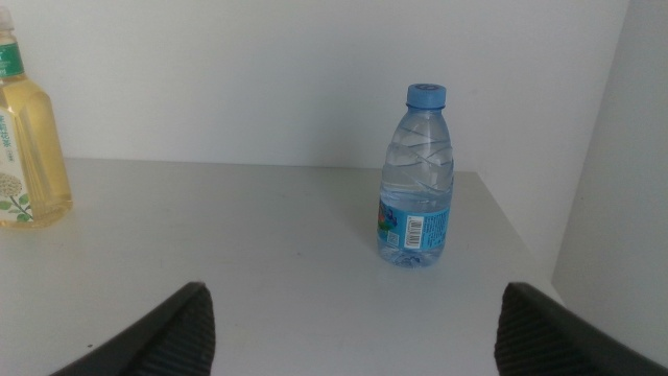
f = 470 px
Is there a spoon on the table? No, there isn't one.
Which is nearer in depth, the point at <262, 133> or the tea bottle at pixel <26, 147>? tea bottle at pixel <26, 147>
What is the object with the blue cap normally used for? It is normally used for holding drinking water.
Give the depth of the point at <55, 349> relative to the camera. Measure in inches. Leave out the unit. 13.3
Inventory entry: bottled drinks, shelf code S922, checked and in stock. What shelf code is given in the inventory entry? The shelf code is S922.
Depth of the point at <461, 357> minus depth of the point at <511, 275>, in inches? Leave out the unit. -4.0
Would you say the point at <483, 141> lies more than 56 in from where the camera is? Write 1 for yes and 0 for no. 0
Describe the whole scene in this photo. A clear plastic bottle with a blue cap and blue label stands on a plain pale surface, with a bottle of yellow liquid partly cut off at the left edge. Plain, light-coloured walls are behind and to the right. Two dark gripper fingers show at the bottom of the view.
